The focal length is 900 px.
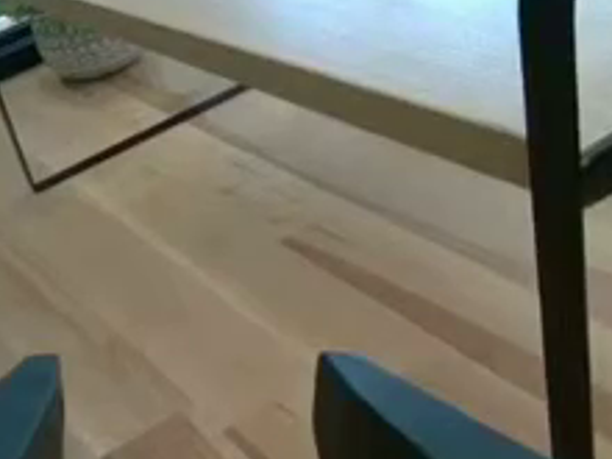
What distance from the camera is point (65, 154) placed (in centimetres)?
57.2

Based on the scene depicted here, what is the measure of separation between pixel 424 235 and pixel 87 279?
0.163 m

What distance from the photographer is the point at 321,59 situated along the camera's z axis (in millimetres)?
234

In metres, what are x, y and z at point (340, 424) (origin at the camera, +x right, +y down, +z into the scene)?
(0.003, 0.021, 0.099)

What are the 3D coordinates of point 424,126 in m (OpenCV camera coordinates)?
(0.024, -0.022, 0.201)

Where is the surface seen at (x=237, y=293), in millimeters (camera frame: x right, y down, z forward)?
(-32, 29, 410)

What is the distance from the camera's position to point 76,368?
38.2cm

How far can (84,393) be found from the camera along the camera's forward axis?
1.204ft

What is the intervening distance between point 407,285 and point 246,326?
7.0cm

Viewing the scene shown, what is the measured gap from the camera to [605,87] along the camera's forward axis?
7.57 inches

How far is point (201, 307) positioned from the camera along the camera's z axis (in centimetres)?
40.6

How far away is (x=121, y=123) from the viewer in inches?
23.55

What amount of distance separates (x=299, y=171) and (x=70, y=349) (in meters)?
0.165

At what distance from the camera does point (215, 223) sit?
465mm

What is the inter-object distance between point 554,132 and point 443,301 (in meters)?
0.217

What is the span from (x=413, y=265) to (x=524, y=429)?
10.6 cm

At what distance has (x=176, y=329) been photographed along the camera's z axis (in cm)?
39.4

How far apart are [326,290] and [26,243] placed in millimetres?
183
